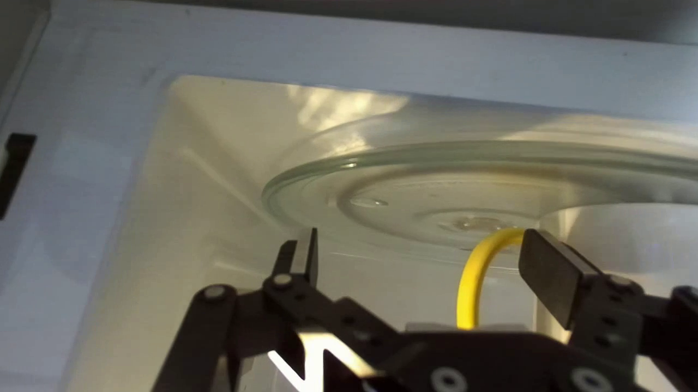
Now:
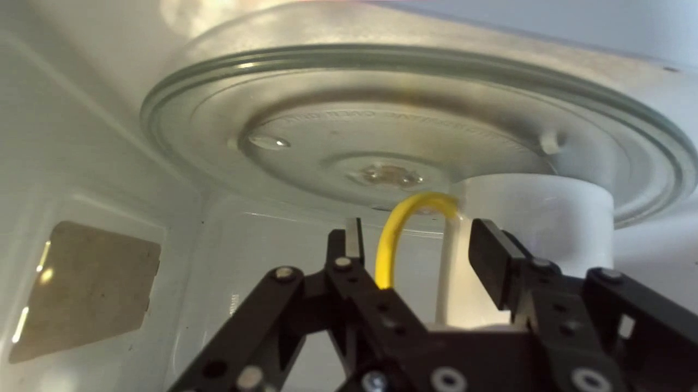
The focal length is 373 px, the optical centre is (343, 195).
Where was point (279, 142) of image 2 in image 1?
[377, 202]
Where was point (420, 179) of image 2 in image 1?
[514, 227]
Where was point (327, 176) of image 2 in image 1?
[418, 225]
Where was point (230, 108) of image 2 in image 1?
[336, 181]
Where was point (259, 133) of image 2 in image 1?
[360, 197]
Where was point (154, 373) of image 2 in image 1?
out of view
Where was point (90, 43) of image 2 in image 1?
[231, 145]
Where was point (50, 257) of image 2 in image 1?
hidden
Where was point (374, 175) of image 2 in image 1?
[466, 224]
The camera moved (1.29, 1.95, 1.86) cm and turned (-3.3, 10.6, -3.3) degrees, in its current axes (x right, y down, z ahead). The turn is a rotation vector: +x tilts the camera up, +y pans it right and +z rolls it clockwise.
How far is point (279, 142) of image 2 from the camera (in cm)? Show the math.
Same point in image 1: (377, 202)
Lens distortion: small
Without the rotation = (377, 202) rotated by (3.3, -10.6, 3.3) degrees = (308, 180)
Disparity in y = 180 - 142 = 38 px
Pixels from centre = 180 - 195 = -15 px
Depth = (focal length · move down - pixels from centre · move ahead) / disparity = (373 · 1.95 - (-15) · 1.86) / 38 = (727.35 - (-27.9)) / 38 = 755.25 / 38 = 19.9 cm
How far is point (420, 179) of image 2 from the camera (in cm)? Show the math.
Same point in image 1: (514, 227)
Lens distortion: small
Without the rotation = (514, 227) rotated by (3.3, -10.6, 3.3) degrees = (434, 211)
Disparity in y = 211 - 179 = 32 px
Pixels from centre = 211 - 195 = 16 px
Depth = (focal length · move down - pixels from centre · move ahead) / disparity = (373 · 1.95 - 16 · 1.86) / 32 = (727.35 - 29.76) / 32 = 697.59 / 32 = 21.8 cm
